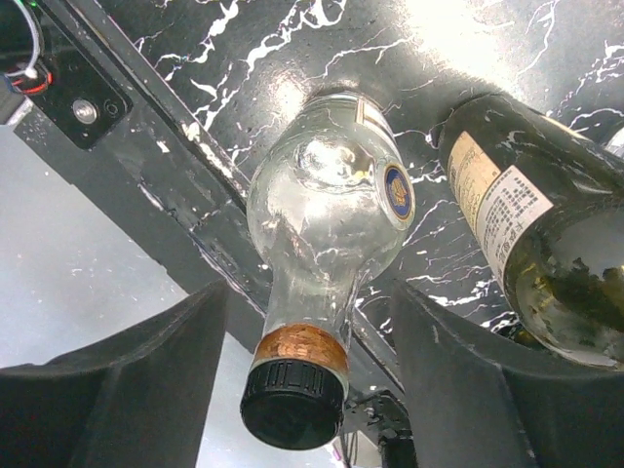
Q1. Operator question: is the bottle located at (538, 190) on the right of the gripper? Write 1 for yes and 0 for no.
A1. 1

